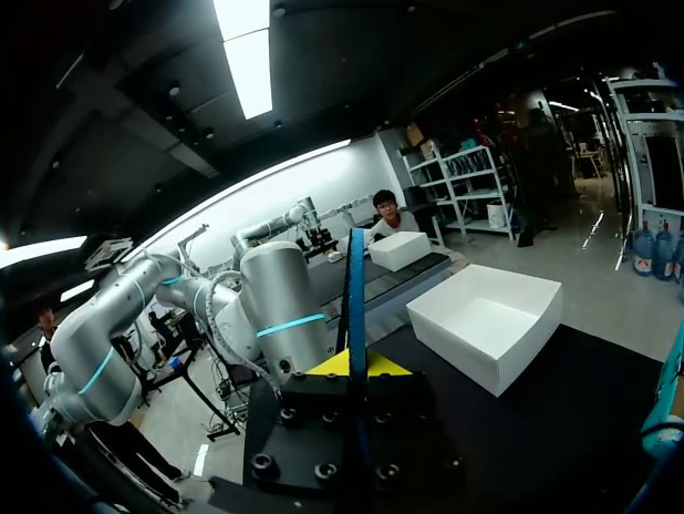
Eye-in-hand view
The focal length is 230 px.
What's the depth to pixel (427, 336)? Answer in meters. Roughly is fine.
0.62 m
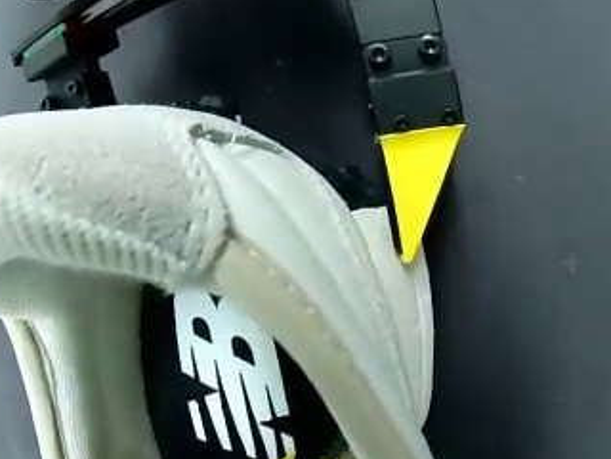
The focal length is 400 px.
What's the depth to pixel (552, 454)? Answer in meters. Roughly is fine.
0.10 m
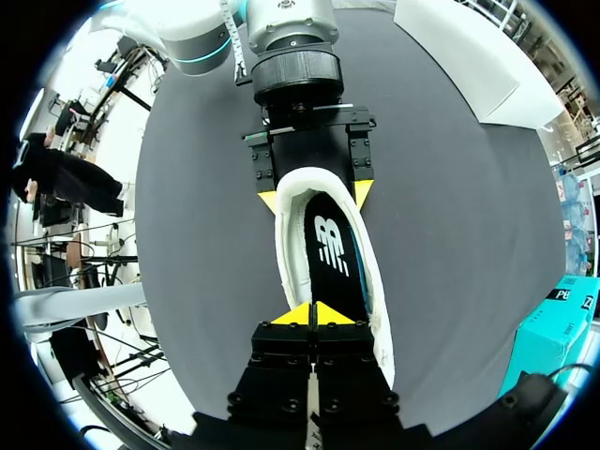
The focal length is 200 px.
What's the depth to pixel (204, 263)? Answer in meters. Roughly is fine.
0.25 m
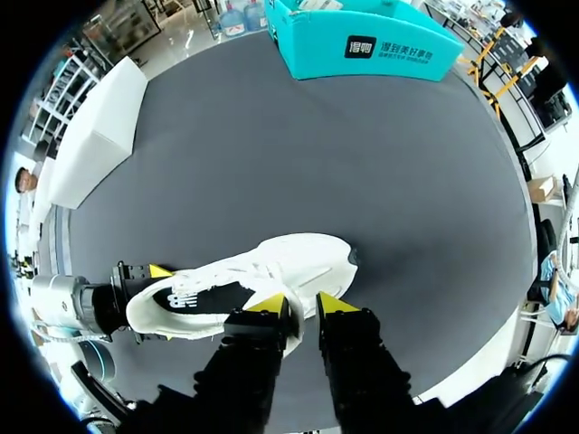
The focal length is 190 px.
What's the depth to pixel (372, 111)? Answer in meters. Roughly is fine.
0.28 m
